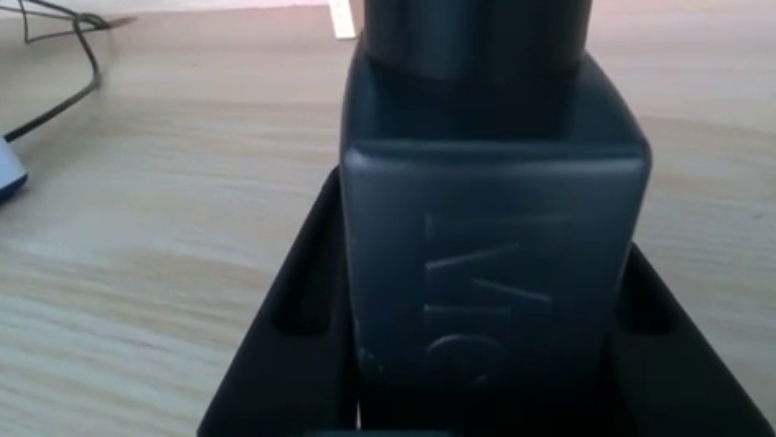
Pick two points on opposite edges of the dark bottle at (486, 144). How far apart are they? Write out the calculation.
Real size ≈ 3.5 cm
Edges: (341, 144), (648, 144)
Size in the image = 648 - 341 = 307 px
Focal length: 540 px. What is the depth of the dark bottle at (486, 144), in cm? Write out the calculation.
Distance = focal length · real size / size in the image = 540 · 3.5 / 307 = 6.2 cm
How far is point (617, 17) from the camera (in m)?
0.374
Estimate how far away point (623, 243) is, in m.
0.065
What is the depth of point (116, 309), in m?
0.203
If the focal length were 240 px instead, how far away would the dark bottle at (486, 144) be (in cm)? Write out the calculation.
Distance = focal length · real size / size in the image = 240 · 3.5 / 307 = 2.7 cm
